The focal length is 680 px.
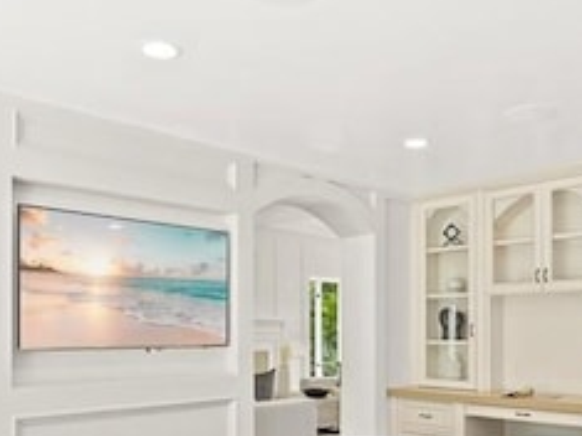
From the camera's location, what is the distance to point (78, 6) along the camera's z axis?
262 centimetres

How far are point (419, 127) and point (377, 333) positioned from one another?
193 centimetres

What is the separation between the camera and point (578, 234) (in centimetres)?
465

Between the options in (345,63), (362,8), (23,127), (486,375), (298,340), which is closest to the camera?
(362,8)

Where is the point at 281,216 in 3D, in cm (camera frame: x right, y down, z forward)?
(-9, 4, 804)

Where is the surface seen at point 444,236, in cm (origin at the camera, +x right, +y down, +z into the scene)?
(124, 17, 542)

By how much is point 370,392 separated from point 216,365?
1.50m

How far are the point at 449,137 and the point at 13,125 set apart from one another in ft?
7.71

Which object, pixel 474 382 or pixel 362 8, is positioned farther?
pixel 474 382

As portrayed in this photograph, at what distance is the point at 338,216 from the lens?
5.23 metres

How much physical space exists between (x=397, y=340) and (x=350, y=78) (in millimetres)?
2821

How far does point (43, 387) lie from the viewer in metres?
3.46

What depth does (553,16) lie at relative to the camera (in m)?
2.56

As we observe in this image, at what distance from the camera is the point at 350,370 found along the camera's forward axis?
535 cm

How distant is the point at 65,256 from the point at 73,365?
0.58 metres

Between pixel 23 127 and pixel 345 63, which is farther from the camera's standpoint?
pixel 23 127

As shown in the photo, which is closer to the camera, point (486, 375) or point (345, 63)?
point (345, 63)

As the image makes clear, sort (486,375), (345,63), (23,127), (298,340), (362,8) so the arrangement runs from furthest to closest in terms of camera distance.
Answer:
(298,340) → (486,375) → (23,127) → (345,63) → (362,8)

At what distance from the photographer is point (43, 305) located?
356 centimetres

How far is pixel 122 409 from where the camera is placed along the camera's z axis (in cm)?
373

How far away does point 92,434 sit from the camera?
11.8ft

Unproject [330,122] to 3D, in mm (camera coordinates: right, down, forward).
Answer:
(230, -493, 3868)

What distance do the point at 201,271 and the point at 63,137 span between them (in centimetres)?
107
